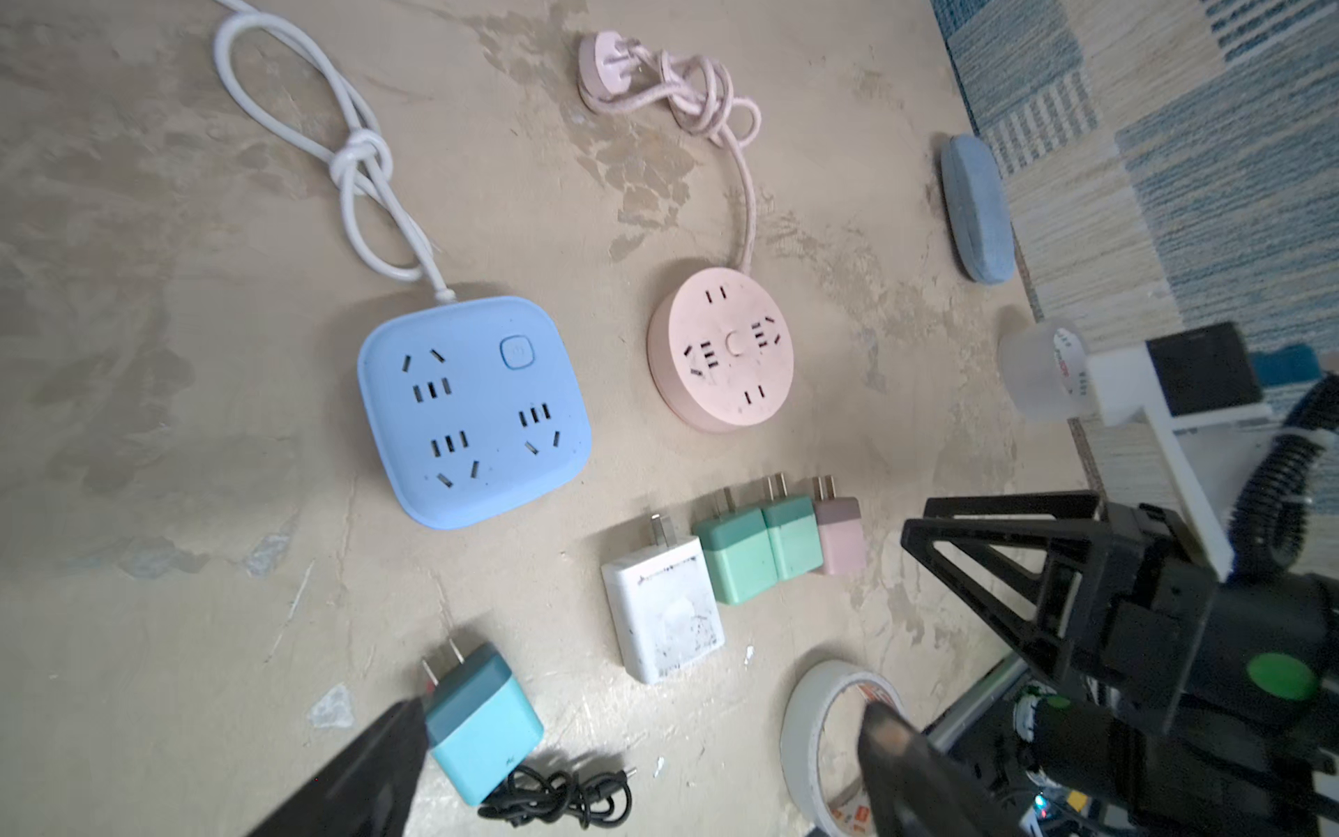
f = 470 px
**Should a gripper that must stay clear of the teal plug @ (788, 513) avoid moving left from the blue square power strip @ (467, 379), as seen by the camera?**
No

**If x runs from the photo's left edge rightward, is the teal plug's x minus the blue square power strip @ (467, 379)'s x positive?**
Yes

